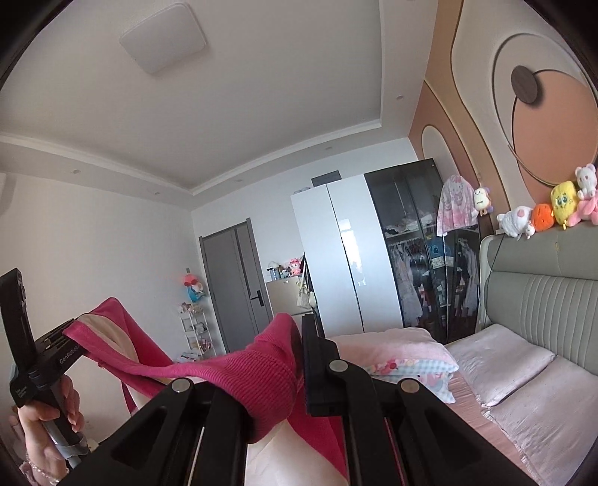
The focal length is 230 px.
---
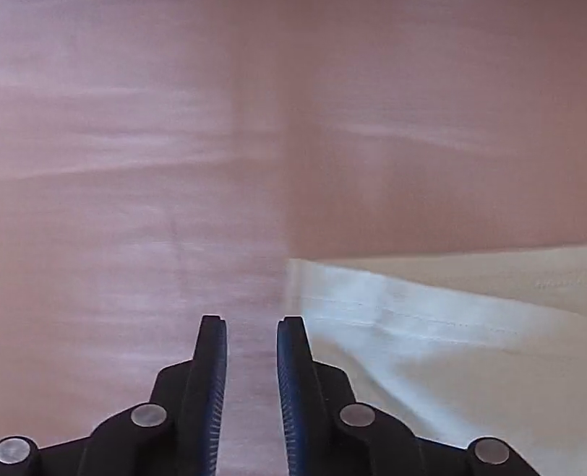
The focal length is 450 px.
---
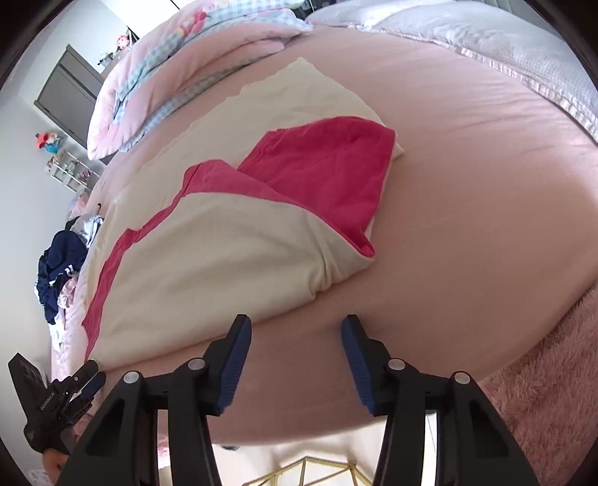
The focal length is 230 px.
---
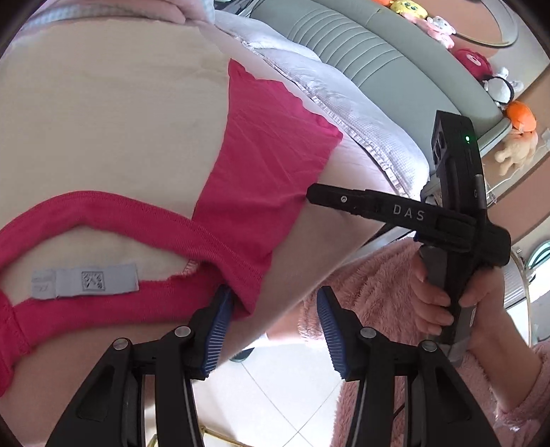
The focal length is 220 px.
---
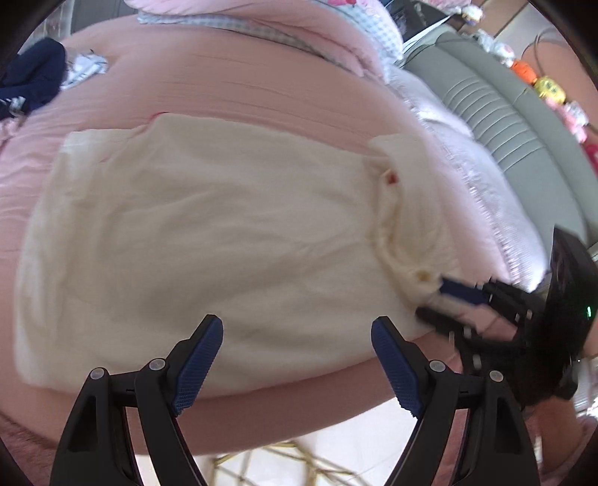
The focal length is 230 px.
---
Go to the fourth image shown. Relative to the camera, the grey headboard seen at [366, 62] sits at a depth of 0.65 meters.
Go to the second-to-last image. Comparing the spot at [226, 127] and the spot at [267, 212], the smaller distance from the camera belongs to the spot at [267, 212].
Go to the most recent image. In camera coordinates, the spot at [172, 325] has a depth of 0.13 meters.
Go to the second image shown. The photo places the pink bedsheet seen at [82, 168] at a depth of 0.21 meters.
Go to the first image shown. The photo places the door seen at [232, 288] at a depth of 2.91 meters.
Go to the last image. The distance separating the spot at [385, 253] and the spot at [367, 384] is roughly 0.12 meters.
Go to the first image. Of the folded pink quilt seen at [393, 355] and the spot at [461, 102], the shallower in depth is the folded pink quilt seen at [393, 355].
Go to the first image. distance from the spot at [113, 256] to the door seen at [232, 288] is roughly 1.57 meters
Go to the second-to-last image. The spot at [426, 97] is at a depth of 0.57 meters.
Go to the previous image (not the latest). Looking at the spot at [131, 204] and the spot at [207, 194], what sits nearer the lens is the spot at [131, 204].
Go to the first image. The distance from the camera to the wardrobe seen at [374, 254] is 1.99 meters.
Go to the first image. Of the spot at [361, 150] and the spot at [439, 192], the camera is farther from the spot at [361, 150].
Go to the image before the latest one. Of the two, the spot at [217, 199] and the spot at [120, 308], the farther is the spot at [217, 199].
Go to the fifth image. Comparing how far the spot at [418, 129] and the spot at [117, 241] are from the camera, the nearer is the spot at [117, 241].
